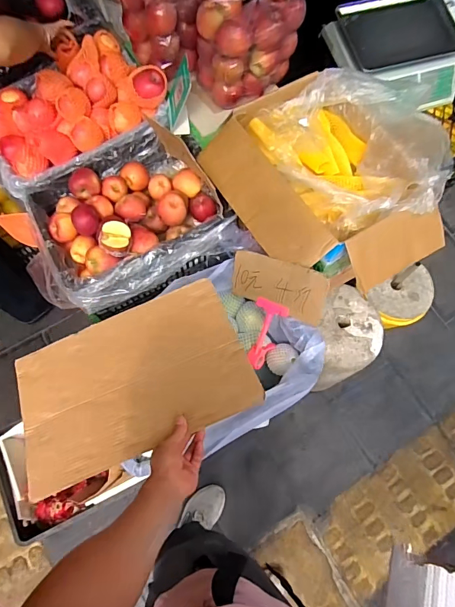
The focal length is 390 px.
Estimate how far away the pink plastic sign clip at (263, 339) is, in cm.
96.0
